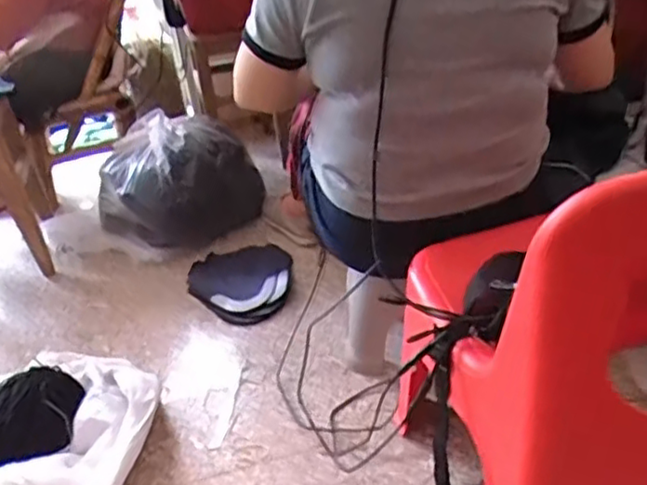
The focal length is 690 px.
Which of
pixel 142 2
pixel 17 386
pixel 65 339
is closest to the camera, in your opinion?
pixel 17 386

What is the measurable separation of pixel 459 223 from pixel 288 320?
50.3 cm

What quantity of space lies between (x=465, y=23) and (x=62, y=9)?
1237mm

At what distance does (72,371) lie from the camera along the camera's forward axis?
1.292 m

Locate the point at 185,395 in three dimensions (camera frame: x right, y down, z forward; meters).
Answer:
(-0.255, 0.282, 1.265)

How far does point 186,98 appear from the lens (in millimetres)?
2359

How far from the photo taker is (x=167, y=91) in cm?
241.4

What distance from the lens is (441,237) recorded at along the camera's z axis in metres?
1.094

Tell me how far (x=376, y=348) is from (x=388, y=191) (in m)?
0.387

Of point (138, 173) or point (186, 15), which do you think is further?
point (186, 15)

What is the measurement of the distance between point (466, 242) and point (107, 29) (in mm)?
1262

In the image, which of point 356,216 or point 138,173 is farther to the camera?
point 138,173

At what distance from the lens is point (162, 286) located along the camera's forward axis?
1558 millimetres

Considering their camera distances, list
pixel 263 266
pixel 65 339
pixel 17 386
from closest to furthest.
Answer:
pixel 17 386 < pixel 65 339 < pixel 263 266

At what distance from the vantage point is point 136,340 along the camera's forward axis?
1.439 metres

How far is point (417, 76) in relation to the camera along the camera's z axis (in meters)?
0.972

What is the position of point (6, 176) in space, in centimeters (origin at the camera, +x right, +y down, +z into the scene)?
(-69.6, -14.6, 150.6)

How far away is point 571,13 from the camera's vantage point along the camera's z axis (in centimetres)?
100.9

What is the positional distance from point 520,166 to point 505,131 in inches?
2.83

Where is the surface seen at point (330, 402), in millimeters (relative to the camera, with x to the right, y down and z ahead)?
(12, 283, 1210)

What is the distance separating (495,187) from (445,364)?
0.314 metres

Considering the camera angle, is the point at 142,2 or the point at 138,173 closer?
the point at 138,173

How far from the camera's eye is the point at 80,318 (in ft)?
4.899
